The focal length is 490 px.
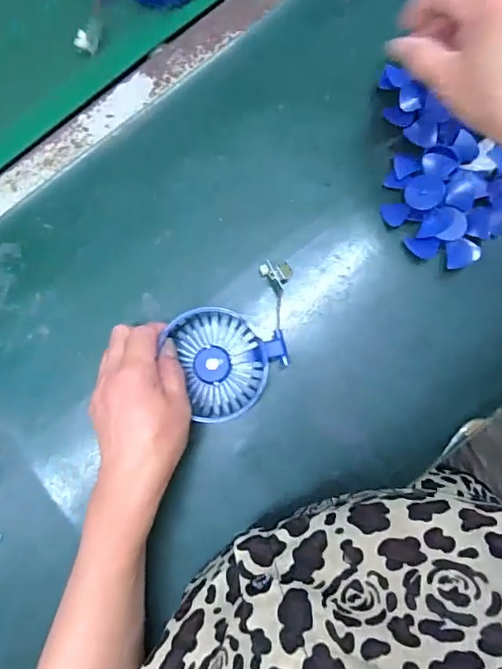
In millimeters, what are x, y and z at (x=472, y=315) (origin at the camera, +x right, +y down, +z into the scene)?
(188, -18, 426)

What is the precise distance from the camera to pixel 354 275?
1.393ft

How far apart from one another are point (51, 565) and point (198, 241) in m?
0.311

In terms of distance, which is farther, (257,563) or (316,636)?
(257,563)

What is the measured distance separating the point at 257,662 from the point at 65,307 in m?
0.305

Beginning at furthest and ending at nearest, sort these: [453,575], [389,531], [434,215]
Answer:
[434,215]
[389,531]
[453,575]

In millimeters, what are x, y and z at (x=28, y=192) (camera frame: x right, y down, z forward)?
(-205, -131, 433)

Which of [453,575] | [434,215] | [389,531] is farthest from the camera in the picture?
[434,215]

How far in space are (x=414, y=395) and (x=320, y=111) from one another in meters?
0.262

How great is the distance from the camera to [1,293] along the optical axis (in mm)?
428

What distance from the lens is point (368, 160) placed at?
16.78 inches

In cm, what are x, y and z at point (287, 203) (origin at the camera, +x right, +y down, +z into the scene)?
(3.2, -11.7, 42.8)

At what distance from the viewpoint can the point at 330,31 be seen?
427mm

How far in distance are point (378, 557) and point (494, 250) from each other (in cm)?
28.0

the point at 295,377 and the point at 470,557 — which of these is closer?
the point at 470,557

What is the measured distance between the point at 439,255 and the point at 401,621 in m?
0.284

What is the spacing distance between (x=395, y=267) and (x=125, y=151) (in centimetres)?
26.3

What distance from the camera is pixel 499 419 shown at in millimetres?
968

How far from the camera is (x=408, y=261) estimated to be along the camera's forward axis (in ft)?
1.389

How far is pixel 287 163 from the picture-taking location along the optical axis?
1.414 ft

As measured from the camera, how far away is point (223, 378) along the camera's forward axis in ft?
1.356

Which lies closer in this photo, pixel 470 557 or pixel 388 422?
pixel 470 557

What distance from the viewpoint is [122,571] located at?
0.341 meters
